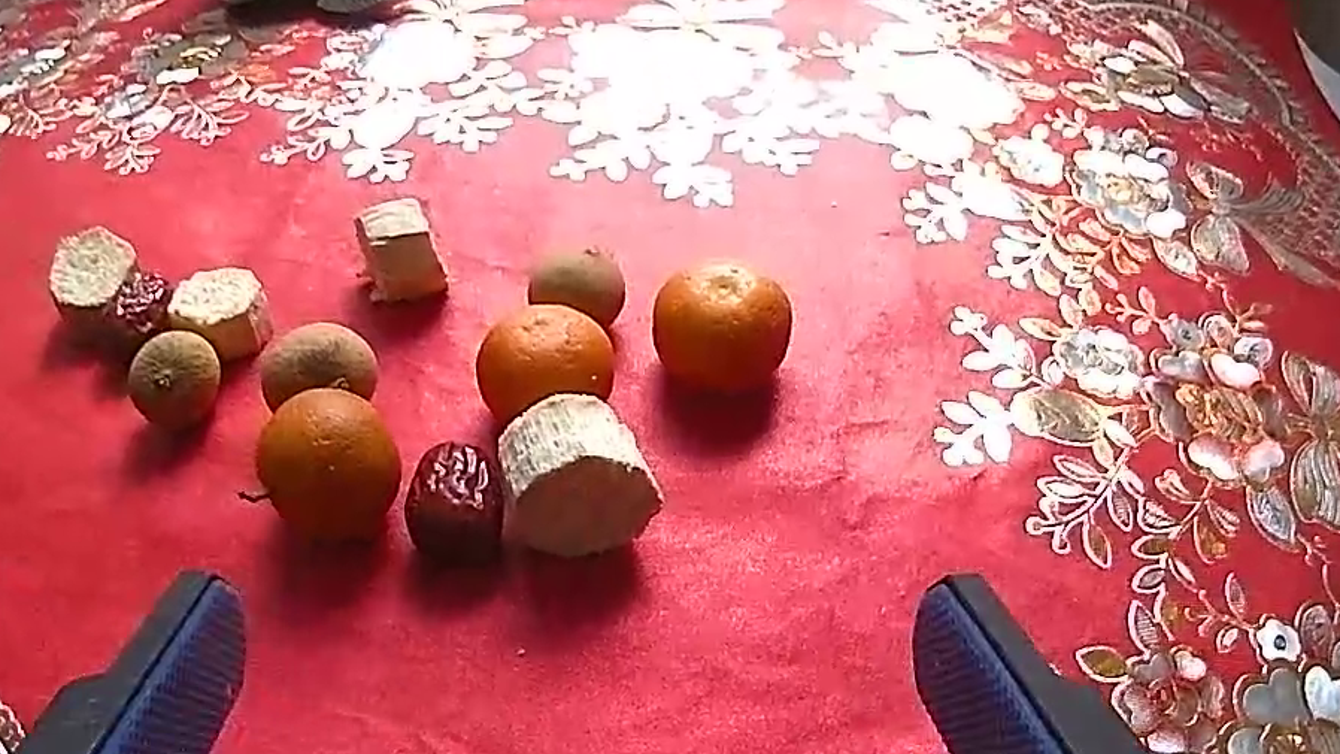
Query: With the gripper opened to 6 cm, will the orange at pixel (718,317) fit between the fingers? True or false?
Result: True
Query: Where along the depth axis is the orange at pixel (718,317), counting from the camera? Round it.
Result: 22 cm
